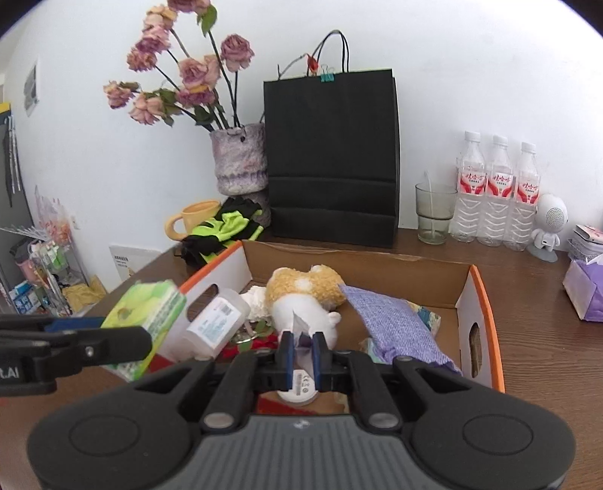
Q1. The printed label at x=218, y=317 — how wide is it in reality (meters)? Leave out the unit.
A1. 0.035

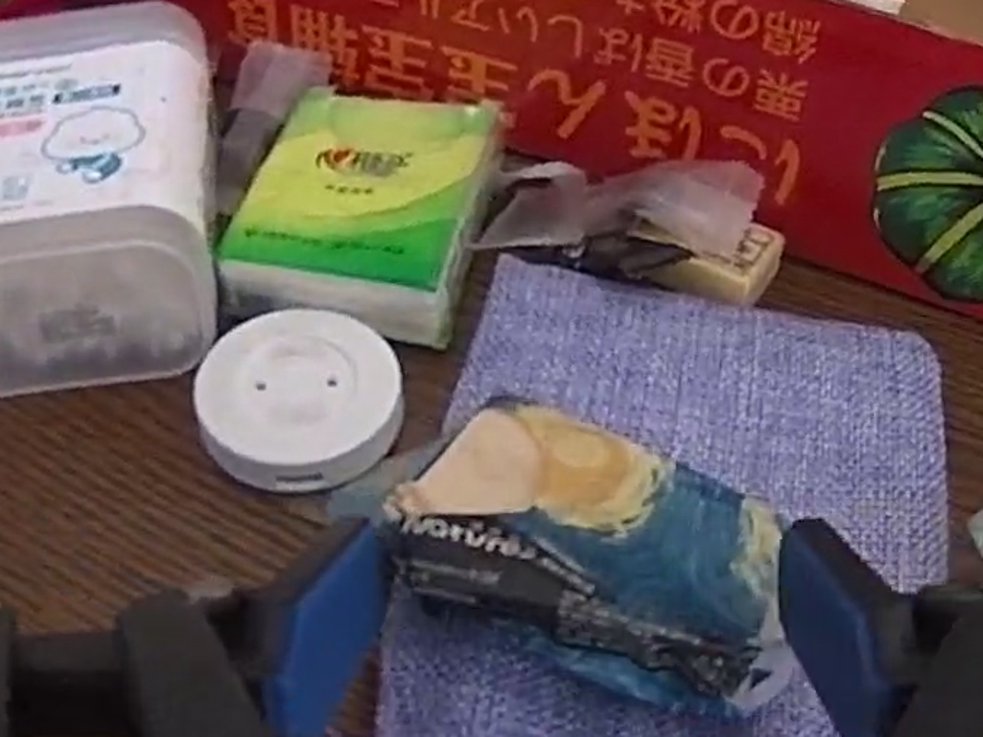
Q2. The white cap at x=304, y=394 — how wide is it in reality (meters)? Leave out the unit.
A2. 0.040

